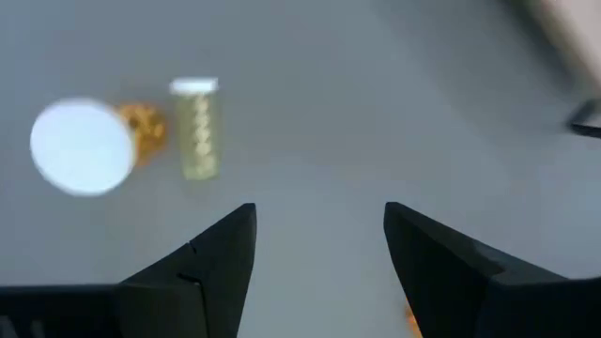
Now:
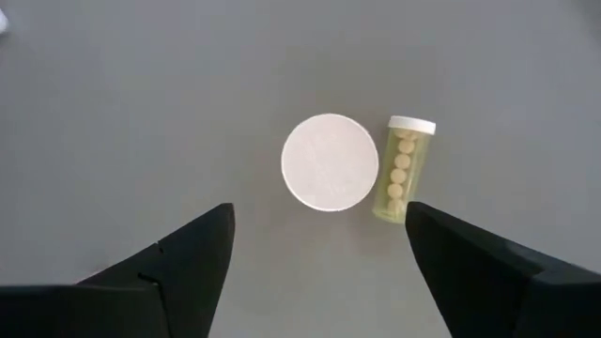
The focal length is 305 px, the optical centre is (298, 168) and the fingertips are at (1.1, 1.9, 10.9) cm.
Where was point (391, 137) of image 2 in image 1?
[180, 102]
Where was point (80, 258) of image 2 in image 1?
out of view
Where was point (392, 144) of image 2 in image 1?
[184, 107]
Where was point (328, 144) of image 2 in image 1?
[77, 130]
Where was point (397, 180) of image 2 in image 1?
[201, 139]
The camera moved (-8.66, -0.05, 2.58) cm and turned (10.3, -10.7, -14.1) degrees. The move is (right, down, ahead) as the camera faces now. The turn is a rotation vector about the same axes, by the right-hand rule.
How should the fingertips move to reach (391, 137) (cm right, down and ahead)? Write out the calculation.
Match in image 1: (180, 102)
Lens distortion: small
Corrected for the turn = (180, 102) rotated by (-10.3, 10.7, 14.1) degrees = (255, 141)
Disparity in x = 255 − 391 = -136 px
Pixels from centre = 255 − 298 = -43 px
Depth = (focal length × move right − pixels from centre × move ahead) / disparity = (305 × (-8.66) − (-43) × 2.58) / (-136) = (-2641.3 − (-110.94)) / (-136) = -2530.36 / (-136) = 18.6 cm
Right of the camera = (x − centre x) × depth / focal length = (391 − 298) × 18.6 / 305 = 5.7 cm
Down from the camera = (y − centre y) × depth / focal length = (137 − 168) × 18.6 / 305 = -1.9 cm
Offset = (right, down, depth) − fingertips = (5.7, -1.9, 18.6) − (1.1, 1.9, 10.9) = (4.6, -3.8, 7.7) cm
Between the fingers? no
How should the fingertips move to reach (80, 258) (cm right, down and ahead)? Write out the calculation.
Match in image 1: out of view, so can't triangulate
Depth by eye ≈ 23.3 cm
Right of the camera ≈ -16.9 cm
Down from the camera ≈ 7.0 cm
Offset = (right, down, depth) − fingertips = (-16.9, 7.0, 23.3) − (1.1, 1.9, 10.9) = (-18.0, 5.1, 12.4) cm
Between the fingers? no
